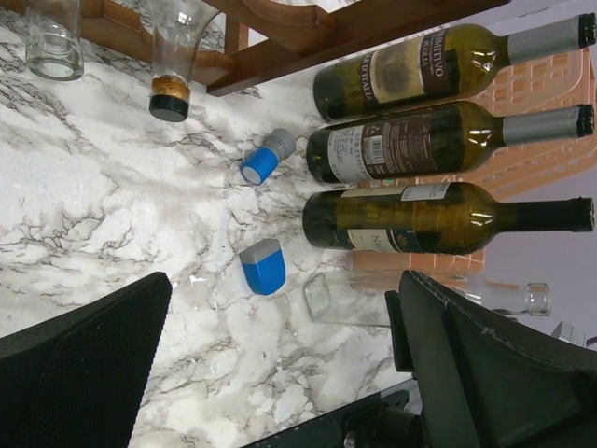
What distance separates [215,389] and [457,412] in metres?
0.343

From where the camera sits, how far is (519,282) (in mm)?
794

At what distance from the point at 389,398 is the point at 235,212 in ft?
1.395

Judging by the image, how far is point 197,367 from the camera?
1.250 feet

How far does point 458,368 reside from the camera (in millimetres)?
98

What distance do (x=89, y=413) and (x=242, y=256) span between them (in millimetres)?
329

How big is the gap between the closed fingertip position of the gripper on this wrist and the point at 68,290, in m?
0.222

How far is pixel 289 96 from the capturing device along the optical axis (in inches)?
19.00

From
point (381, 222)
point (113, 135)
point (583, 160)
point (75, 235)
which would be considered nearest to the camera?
point (75, 235)

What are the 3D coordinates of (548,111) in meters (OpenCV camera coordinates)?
(0.220, -0.099, 0.351)

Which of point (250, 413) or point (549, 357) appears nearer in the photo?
point (549, 357)

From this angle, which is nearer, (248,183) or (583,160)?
(248,183)

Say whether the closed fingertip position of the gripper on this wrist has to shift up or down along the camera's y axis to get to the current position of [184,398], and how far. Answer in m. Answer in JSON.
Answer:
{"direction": "down", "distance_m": 0.140}

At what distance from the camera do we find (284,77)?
18.71 inches

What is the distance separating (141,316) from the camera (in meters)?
0.122

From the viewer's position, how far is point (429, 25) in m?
0.258

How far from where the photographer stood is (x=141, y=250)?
13.37 inches

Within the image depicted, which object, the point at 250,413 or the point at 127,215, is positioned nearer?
the point at 127,215

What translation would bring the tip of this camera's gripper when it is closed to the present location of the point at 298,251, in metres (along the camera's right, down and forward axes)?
(0.006, 0.013, 0.344)

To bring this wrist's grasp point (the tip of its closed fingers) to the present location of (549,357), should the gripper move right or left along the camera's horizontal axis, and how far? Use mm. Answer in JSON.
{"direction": "right", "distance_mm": 51}

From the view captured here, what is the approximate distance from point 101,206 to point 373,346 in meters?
0.461

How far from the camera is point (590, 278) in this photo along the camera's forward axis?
719mm

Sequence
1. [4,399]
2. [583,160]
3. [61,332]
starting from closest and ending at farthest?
[4,399], [61,332], [583,160]

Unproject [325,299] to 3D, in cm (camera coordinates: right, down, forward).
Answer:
(3.4, 9.7, 52.3)

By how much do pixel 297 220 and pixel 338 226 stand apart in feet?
0.179

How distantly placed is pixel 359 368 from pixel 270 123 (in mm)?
378

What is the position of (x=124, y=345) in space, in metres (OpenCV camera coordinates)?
(-0.047, 0.033, 0.109)
